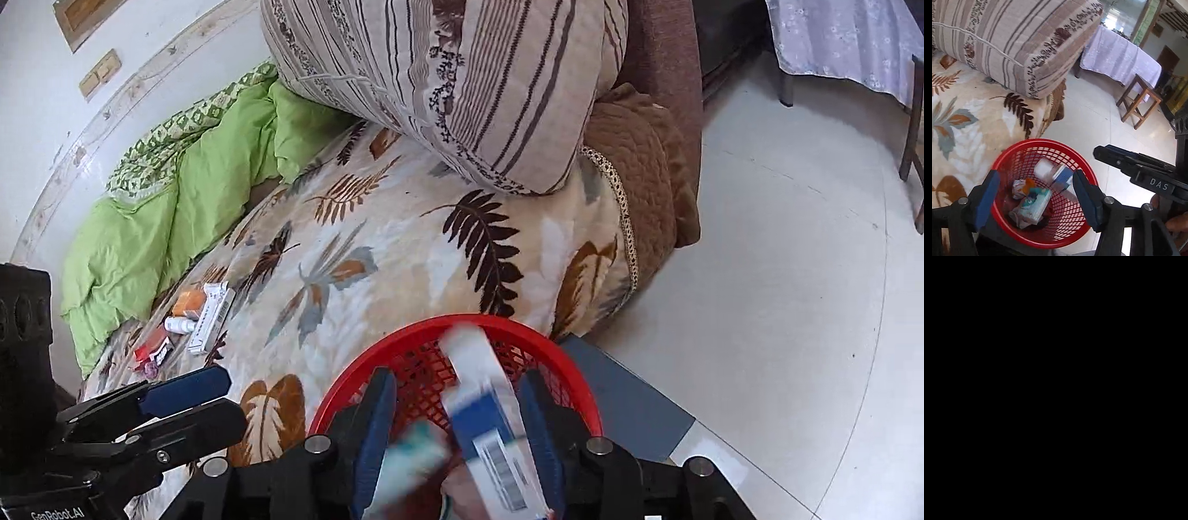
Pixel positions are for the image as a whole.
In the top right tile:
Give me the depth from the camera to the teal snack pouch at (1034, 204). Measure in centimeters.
27.4 cm
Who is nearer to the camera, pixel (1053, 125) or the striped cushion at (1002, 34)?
the striped cushion at (1002, 34)
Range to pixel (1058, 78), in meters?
0.325 m
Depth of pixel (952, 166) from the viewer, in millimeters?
181 mm
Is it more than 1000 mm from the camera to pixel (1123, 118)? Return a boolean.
true
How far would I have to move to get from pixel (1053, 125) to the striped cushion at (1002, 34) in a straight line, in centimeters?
76.7 cm
